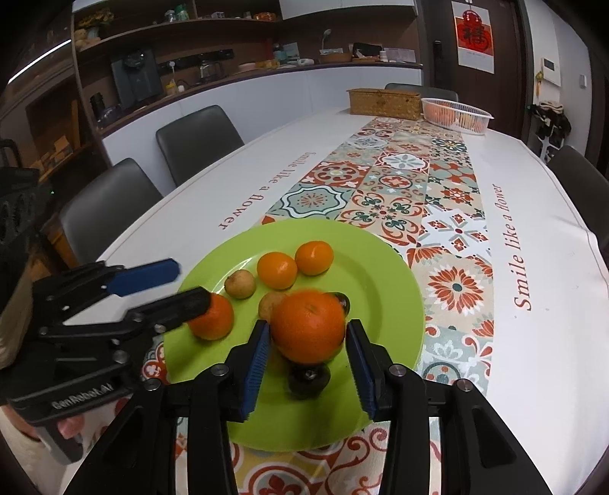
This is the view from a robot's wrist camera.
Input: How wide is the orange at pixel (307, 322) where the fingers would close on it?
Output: From the image, the width of the orange at pixel (307, 322) is estimated at 3.7 cm.
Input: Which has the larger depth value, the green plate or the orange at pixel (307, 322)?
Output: Between the green plate and the orange at pixel (307, 322), the object deeper in the scene is the green plate.
